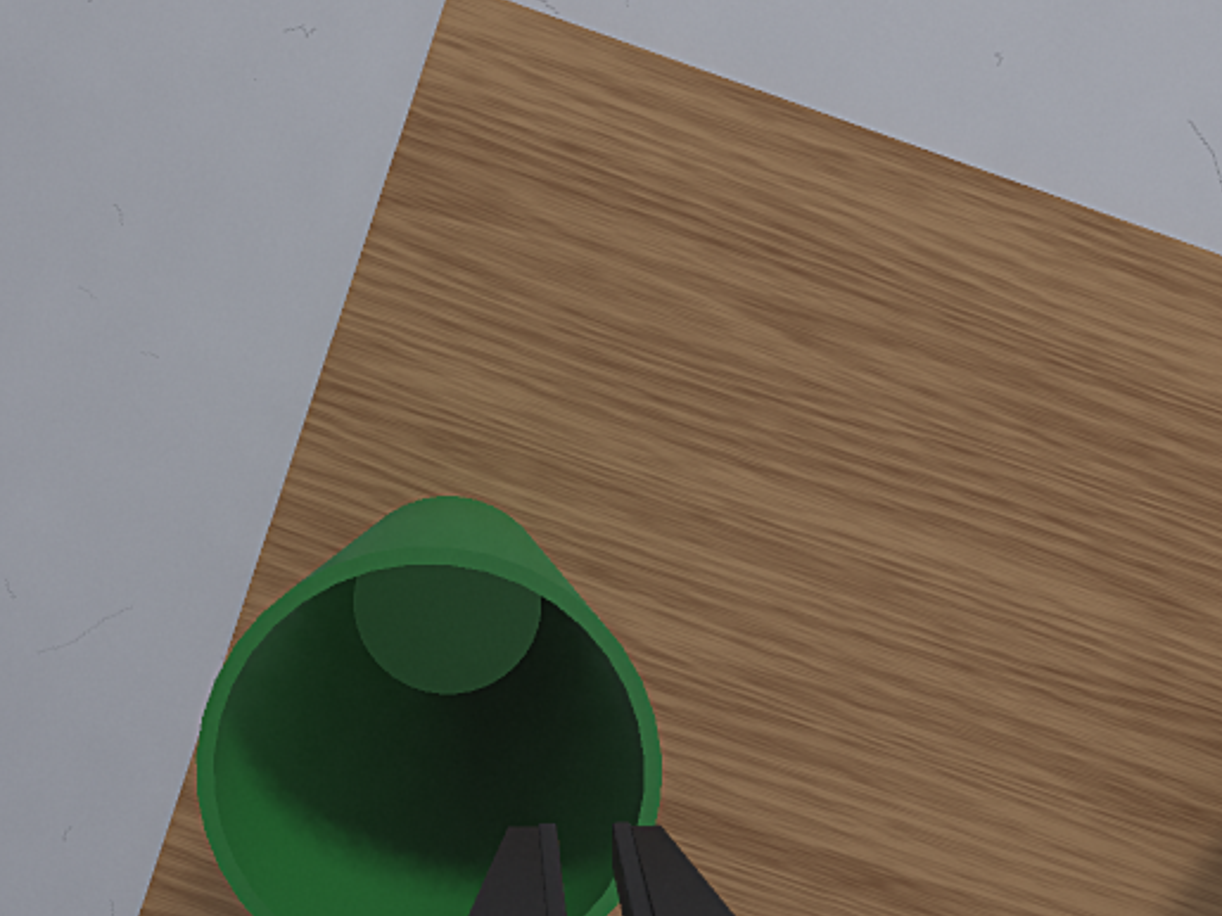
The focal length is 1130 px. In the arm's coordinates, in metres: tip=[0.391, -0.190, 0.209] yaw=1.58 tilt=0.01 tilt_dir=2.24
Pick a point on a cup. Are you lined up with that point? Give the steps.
Cup: at (421, 743)
Where the gripper would land: (531, 558)
Gap right in the picture ≈ -0.028 m
Gap up in the picture ≈ -0.041 m
Picture right, in the arm's axes = (cos(yaw), sin(yaw)) = (cos(1.58), sin(1.58)) = (-0.009, 1.000)
Picture up, in the arm's axes = (-sin(yaw), cos(yaw)) = (-1.000, -0.009)
Move = gap right * picture right + gap up * picture up = -0.028 * (-0.009, 1.000) + (-0.041) * (-1.000, -0.009) = (0.041, -0.028) m
Goal = tip + move = (0.391, -0.190) + (0.041, -0.028) = (0.432, -0.218) m
Length of the move = sqrt(0.041^2 + (-0.028)^2) = 0.050 m
Lined up (within 0.02 m)? 0.050 >= 0.02, so no
